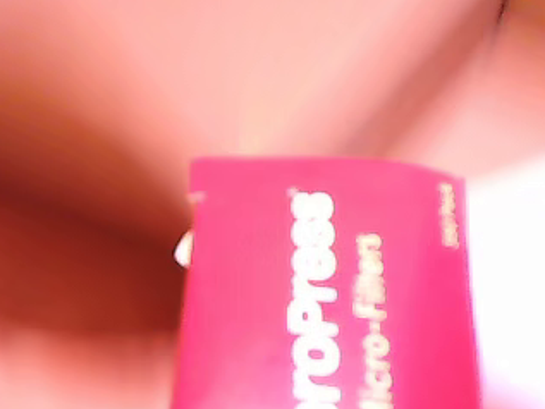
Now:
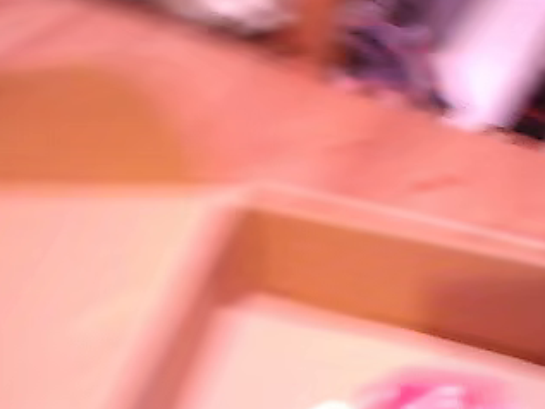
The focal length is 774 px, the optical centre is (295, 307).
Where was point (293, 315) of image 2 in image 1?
[513, 140]
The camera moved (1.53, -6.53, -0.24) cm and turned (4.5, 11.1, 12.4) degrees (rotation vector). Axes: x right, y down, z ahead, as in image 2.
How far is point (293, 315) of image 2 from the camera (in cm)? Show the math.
Match in image 1: (513, 140)
Lens distortion: small
Without the rotation = (513, 140) rotated by (-4.5, -11.1, -12.4) degrees = (324, 181)
Disparity in y = 181 − 315 = -134 px
Pixels from centre = 181 − 307 = -126 px
Depth = (focal length × move down − pixels from centre × move ahead) / disparity = (774 × (-6.53) − (-126) × (-0.24)) / (-134) = (-5054.22 − 30.24) / (-134) = -5084.46 / (-134) = 37.9 cm
